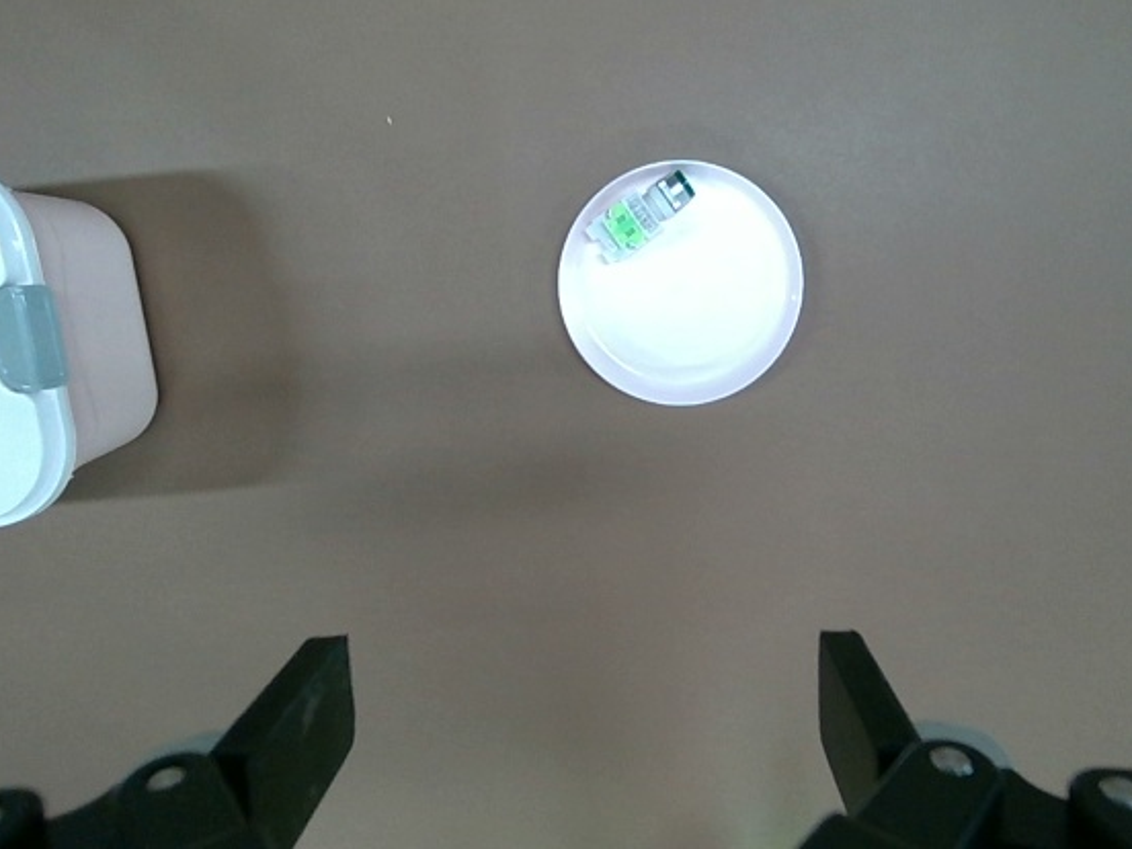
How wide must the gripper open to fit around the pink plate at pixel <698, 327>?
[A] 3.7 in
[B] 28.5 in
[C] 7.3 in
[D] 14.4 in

[C]

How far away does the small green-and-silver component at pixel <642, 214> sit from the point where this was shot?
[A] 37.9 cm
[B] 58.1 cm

[B]

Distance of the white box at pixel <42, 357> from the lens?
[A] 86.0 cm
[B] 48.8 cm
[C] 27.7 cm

[B]

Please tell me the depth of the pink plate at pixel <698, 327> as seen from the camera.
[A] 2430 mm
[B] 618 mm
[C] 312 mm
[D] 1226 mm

[B]

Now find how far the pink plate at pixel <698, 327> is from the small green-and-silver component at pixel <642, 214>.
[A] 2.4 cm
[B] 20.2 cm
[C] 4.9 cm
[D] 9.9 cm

[D]

